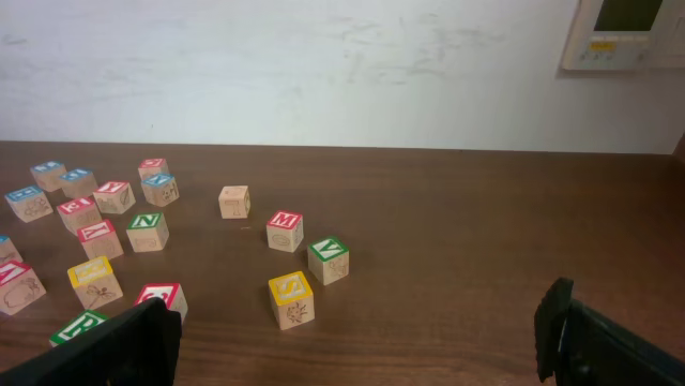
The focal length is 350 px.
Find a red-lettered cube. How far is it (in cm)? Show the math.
Position in the image: (115, 198)
Endpoints: (108, 181), (122, 213)
Size in the image = sqrt((122 - 108)^2 + (213 - 181)^2) = 35 px
Real size: about 4.4 cm
Distance = focal length * real size / size in the image = 350 * 4.4 / 35 = 44.0 cm
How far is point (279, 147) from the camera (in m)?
0.621
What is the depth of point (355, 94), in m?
0.578
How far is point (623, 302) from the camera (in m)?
0.318
